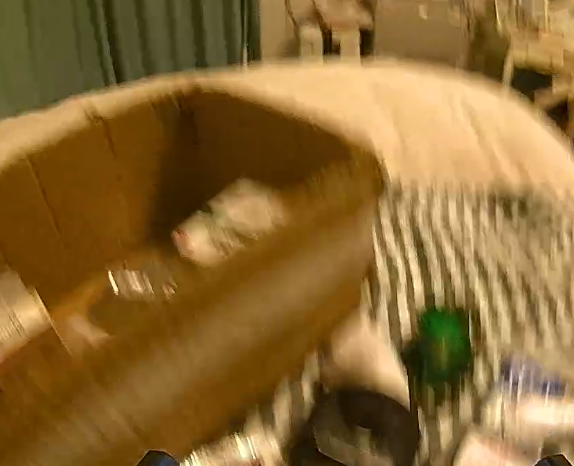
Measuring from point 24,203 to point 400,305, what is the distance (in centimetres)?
33.5

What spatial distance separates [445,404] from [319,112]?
0.417 m

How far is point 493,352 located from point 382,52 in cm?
179.3

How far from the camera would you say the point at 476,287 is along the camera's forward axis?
35.7 cm

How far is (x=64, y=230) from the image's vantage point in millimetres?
353

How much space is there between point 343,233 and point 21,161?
0.267m

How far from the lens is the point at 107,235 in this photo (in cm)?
39.0

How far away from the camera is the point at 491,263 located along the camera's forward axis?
374 mm

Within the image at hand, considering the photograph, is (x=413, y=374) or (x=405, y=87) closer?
(x=413, y=374)

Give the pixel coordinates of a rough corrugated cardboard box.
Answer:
(109, 305)

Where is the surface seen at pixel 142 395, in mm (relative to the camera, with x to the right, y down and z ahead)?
(-71, 72, 182)

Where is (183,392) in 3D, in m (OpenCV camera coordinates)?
(-0.055, 0.079, 0.203)

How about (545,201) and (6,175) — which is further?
(545,201)

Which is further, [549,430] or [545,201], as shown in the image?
[545,201]

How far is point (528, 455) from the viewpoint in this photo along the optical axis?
207mm

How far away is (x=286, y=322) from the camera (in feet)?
0.810

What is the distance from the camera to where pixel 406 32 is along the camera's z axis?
1.756 m

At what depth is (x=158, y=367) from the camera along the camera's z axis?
0.184 meters
